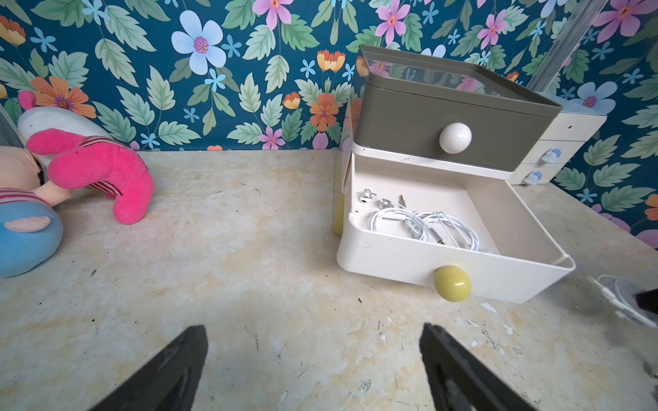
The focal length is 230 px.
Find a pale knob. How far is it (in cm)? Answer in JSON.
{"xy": [455, 137], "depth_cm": 23.0}
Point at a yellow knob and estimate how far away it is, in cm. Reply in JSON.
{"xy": [451, 278], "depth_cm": 19.5}
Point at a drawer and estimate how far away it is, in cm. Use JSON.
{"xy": [567, 147], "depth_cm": 51.9}
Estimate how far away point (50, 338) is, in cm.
22.0
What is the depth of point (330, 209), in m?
0.409
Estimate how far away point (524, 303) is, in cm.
32.3
